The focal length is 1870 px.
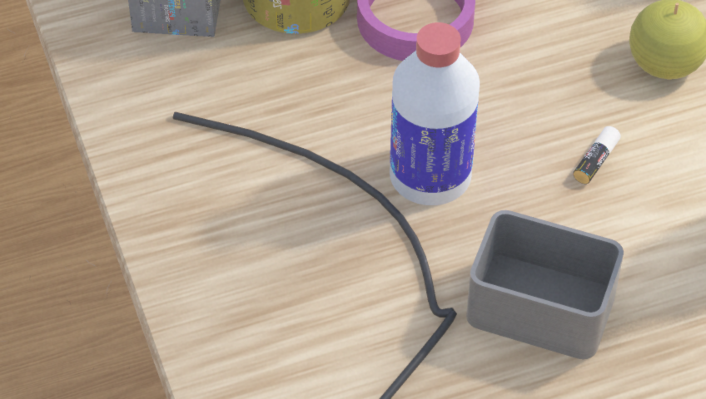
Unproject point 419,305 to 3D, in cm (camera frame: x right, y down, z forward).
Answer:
(4.6, 7.4, 130.9)

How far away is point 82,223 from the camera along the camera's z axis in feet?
7.062

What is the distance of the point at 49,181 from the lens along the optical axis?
86.23 inches

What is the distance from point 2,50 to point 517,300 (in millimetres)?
1223

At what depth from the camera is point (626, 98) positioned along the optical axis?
1.429 meters

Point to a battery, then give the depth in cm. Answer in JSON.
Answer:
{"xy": [596, 155], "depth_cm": 137.5}

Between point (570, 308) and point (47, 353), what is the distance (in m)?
0.935

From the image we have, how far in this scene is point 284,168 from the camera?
4.542 ft

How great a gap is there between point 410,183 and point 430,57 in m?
0.122

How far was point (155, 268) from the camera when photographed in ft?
4.353

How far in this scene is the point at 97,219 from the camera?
7.075ft

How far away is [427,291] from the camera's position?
51.57 inches

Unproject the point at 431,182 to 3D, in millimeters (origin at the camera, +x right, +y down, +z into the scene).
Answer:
(57, -12, 1342)

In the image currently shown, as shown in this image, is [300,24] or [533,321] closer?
[533,321]

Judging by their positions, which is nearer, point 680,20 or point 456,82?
point 456,82

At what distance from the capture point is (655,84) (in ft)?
4.717

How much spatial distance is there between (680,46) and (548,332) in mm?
267
